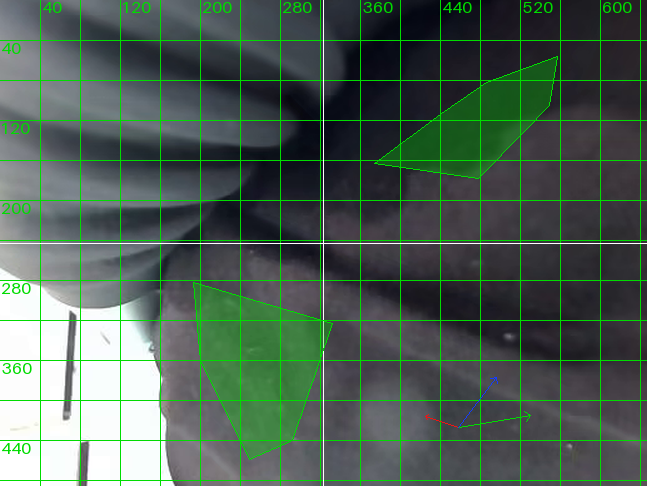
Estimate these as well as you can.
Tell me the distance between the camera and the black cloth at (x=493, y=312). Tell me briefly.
About 2.4 inches.
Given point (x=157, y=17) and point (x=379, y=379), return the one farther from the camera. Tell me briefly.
Point (x=379, y=379), by depth.
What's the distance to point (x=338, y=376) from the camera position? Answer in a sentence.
I'd estimate 2.8 inches.
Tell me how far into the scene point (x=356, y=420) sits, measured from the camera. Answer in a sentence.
That's 2.8 inches.
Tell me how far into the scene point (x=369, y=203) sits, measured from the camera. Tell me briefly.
Maybe 2.6 inches.
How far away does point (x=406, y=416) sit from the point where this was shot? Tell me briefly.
About 2.6 inches from the camera.
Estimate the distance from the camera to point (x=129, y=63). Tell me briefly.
Somewhere near 1.7 inches.
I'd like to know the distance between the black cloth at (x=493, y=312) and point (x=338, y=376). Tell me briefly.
approx 1.2 inches
